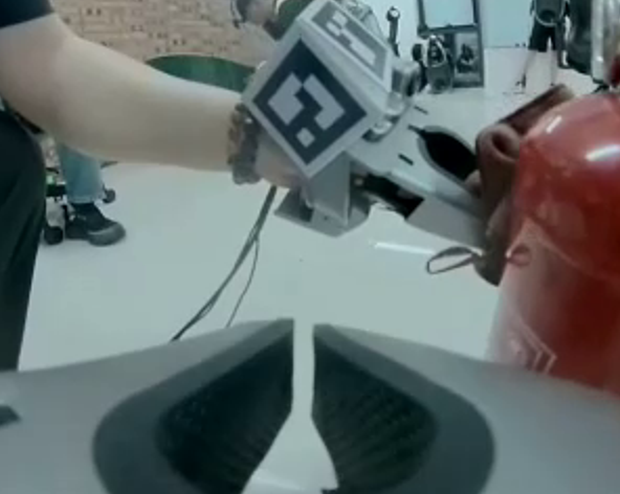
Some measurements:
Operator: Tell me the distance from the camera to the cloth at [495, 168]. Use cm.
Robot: about 16.5 cm
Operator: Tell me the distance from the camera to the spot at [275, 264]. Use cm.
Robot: about 76.0 cm
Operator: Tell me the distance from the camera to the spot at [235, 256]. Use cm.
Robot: about 80.8 cm
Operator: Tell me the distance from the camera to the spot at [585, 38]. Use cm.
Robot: about 100.7 cm
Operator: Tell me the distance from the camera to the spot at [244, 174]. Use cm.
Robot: about 23.9 cm
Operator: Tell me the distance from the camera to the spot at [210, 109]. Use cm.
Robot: about 22.0 cm
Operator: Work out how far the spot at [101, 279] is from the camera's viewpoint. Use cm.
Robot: about 74.9 cm
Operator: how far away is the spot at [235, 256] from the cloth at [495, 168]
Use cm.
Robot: about 71.2 cm
